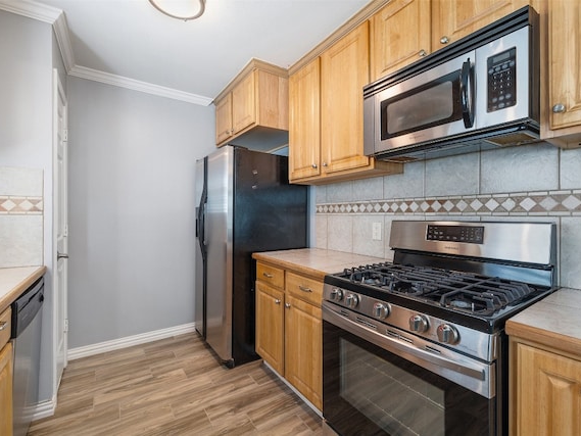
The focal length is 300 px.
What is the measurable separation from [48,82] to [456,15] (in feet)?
7.38

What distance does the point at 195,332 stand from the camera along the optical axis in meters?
3.03

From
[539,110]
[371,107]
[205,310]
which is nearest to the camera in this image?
[539,110]

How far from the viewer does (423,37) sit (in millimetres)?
1387

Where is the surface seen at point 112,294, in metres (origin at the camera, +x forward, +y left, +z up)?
(2.68, 1.57, -0.68)

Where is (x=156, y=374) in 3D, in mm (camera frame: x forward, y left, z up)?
(2277, 1006, -1182)

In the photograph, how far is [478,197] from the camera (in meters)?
1.48

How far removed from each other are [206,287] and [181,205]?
0.88m

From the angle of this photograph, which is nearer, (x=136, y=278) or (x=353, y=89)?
(x=353, y=89)

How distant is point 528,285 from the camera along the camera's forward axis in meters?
1.18

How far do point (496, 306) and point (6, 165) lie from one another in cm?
251

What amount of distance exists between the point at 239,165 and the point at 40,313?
153 cm

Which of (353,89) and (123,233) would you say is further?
(123,233)

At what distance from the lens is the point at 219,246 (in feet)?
7.91

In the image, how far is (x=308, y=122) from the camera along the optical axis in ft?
7.08

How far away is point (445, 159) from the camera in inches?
64.0

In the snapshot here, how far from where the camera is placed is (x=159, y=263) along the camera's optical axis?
2884 millimetres

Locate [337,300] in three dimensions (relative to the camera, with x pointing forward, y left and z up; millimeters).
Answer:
(1411, -228, -396)

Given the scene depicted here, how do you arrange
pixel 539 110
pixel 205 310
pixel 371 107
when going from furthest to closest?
pixel 205 310 → pixel 371 107 → pixel 539 110

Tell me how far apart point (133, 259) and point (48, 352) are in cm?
104

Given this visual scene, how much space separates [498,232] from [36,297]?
7.61 feet

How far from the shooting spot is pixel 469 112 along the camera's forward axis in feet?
3.76

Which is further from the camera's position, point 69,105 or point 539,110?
point 69,105
